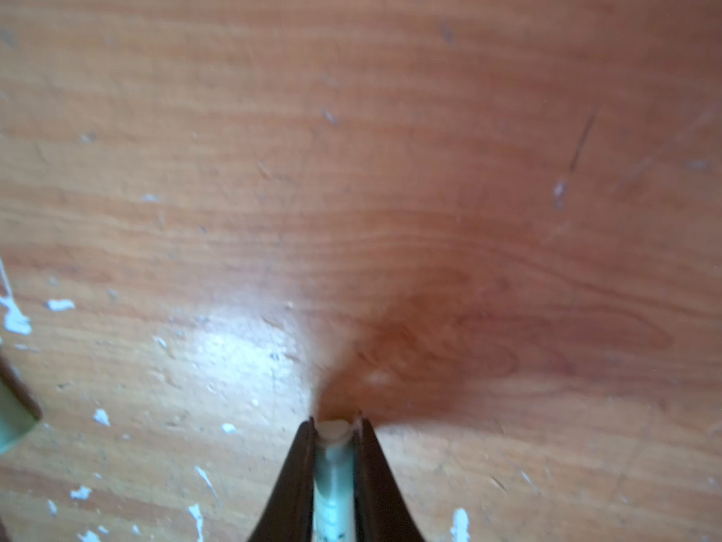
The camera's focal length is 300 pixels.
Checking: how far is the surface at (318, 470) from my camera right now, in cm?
The camera is 8.8 centimetres from the surface at (318, 470).
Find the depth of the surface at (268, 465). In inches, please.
Roughly 4.3 inches.
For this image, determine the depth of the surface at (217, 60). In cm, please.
It's roughly 7.0 centimetres from the lens.
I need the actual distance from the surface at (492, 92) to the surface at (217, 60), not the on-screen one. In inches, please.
My estimate is 2.6 inches.
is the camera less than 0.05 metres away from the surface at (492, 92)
no
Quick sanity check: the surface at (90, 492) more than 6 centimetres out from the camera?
yes
